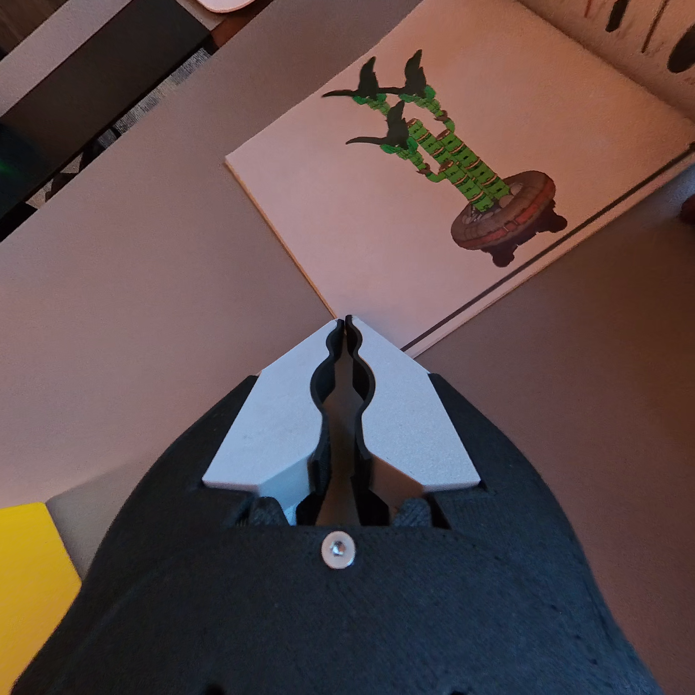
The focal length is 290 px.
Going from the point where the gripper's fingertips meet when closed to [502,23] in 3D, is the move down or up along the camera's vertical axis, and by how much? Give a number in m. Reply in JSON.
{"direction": "up", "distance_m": 0.176}

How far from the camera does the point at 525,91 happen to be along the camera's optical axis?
0.16 metres

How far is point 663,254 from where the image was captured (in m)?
0.13

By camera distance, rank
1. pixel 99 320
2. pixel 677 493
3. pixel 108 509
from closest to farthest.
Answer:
pixel 677 493, pixel 108 509, pixel 99 320

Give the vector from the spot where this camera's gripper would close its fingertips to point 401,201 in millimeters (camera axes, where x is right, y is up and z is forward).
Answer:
(31, 67, 10)

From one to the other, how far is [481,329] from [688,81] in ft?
0.49

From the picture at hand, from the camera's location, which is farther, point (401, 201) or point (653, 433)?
point (401, 201)

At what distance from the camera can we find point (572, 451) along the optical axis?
125 millimetres

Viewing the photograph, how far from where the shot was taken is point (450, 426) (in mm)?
77

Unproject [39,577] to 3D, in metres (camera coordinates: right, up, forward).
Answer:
(-0.148, -0.111, 0.141)

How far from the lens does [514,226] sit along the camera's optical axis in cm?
14.8

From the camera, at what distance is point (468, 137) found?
16.2cm

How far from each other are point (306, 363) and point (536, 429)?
0.11m

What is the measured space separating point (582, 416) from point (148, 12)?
41.6cm

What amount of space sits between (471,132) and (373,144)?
2.16 inches

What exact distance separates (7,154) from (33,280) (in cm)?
12.7

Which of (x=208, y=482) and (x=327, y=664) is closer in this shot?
(x=327, y=664)

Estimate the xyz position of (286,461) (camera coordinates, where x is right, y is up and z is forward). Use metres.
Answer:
(-0.015, -0.027, 0.069)

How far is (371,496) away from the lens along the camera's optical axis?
13.7cm

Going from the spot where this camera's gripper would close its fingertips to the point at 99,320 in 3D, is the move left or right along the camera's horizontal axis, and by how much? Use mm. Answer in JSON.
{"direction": "left", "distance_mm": 157}

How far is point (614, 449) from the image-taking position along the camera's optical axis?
123 millimetres

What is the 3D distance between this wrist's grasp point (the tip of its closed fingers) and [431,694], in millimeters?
130

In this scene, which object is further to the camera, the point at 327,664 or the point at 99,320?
the point at 99,320

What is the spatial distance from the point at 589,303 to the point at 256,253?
6.88 inches

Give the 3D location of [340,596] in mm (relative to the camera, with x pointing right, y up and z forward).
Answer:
(-1, -38, 45)

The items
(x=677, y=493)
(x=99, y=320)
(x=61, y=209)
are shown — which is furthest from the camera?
(x=61, y=209)

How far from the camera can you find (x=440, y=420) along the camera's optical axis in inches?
3.13
